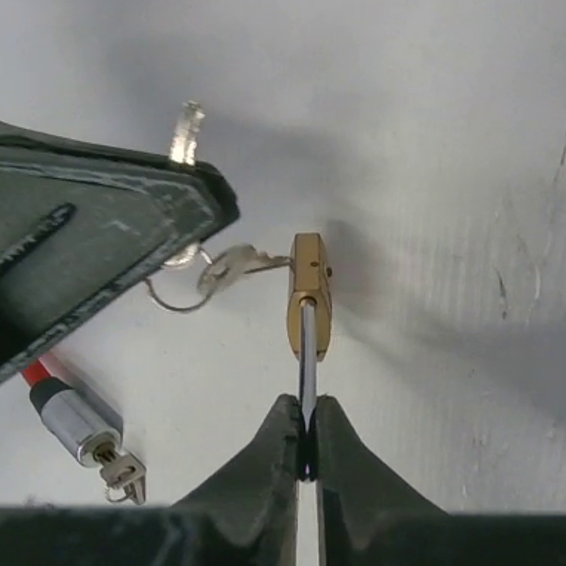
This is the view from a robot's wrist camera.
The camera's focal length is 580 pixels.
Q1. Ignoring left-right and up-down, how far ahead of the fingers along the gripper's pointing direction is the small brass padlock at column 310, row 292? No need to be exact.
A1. About 3 cm along the axis.

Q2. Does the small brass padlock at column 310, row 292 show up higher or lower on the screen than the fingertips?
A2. In the photo, the small brass padlock at column 310, row 292 appears higher than the fingertips.

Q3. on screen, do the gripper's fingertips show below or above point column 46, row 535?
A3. The gripper's fingertips appear above point column 46, row 535 in the photo.

